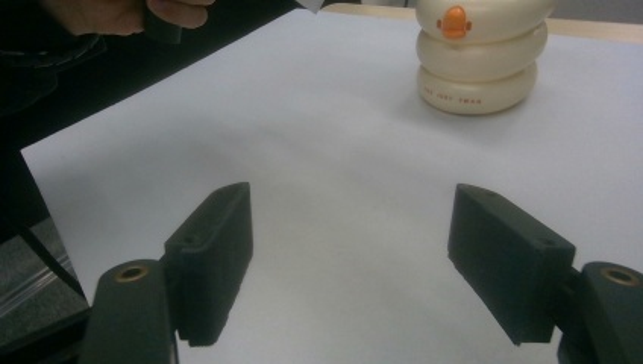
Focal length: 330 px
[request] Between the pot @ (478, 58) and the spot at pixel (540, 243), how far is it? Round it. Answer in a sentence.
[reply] My estimate is 9 in.
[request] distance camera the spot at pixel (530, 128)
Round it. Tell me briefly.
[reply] Roughly 11 in from the viewpoint.
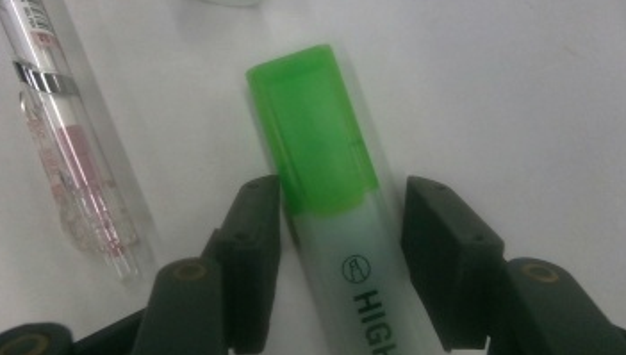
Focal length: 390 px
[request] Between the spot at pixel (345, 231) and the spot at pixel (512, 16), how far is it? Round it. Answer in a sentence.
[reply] My estimate is 3 in.
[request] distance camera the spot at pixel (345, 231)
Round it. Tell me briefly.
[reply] Roughly 4 in from the viewpoint.
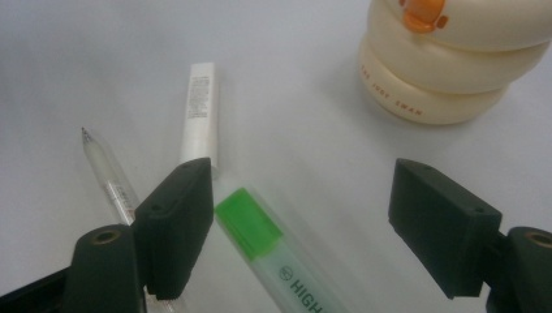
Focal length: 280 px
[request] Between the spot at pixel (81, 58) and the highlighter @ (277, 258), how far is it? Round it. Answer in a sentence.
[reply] My estimate is 10 in.
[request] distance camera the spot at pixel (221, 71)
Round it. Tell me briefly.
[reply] Roughly 9 in from the viewpoint.
